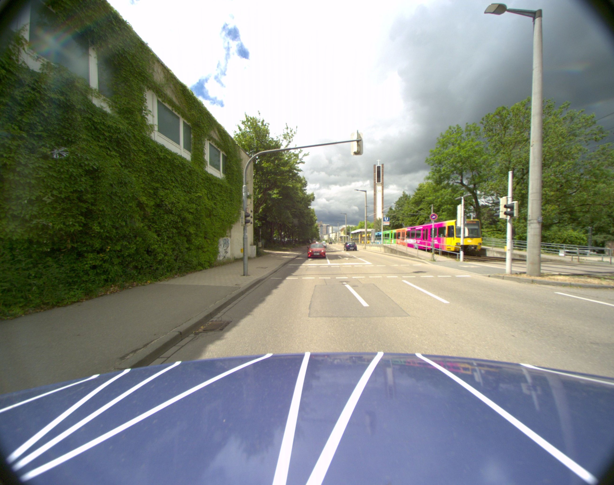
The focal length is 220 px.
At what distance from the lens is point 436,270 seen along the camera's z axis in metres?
11.5

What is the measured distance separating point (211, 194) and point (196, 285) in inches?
234

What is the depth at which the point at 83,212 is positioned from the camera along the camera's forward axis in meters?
5.24

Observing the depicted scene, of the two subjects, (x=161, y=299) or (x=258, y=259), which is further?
(x=258, y=259)

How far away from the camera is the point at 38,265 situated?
15.5ft

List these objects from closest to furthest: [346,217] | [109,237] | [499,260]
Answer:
[109,237] → [499,260] → [346,217]

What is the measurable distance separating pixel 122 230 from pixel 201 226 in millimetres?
4055

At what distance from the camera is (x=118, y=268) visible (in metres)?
6.38

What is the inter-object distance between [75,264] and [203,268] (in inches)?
207

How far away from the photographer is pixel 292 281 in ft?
30.3

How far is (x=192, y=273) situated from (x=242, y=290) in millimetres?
4193

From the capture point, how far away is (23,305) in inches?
167

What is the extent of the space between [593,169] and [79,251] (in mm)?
39108

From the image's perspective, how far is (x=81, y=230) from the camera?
531cm

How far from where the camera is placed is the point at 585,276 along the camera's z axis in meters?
8.70

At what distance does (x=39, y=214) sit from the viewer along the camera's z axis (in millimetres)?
4536

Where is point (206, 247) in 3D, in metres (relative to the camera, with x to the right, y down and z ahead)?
(-5.20, 0.13, 11.05)

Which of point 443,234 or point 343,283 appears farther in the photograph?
point 443,234

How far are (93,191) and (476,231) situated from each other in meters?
27.1

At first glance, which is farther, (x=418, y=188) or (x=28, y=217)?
(x=418, y=188)

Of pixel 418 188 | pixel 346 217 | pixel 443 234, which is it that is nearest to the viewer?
pixel 443 234

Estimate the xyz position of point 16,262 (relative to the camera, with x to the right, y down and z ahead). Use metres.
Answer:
(-5.54, 0.32, 4.10)

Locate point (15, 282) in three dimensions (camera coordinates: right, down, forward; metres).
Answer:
(-5.94, 0.76, 4.37)
